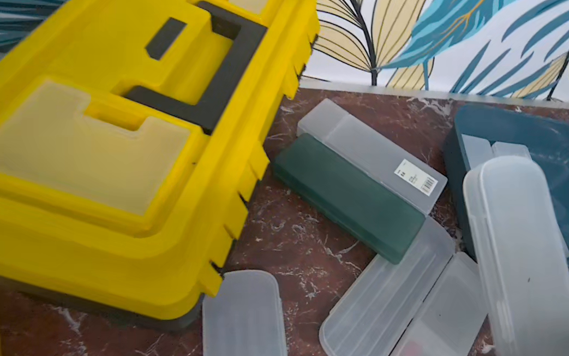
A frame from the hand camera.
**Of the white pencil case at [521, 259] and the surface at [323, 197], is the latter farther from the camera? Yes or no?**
Yes.

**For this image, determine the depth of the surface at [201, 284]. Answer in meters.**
About 0.26m.

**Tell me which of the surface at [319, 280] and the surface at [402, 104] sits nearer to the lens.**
The surface at [319, 280].

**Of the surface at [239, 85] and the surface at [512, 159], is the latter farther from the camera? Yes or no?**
No.

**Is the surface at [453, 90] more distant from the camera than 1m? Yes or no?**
No.

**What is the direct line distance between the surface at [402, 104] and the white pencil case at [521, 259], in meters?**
About 0.42m.

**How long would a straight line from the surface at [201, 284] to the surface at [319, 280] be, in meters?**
About 0.20m.

